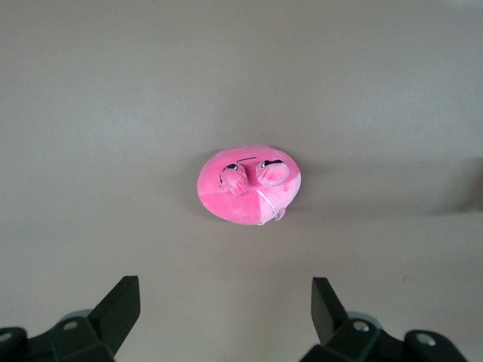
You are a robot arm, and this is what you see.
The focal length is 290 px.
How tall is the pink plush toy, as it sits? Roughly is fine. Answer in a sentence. In this pose, the height of the pink plush toy is 19 cm.
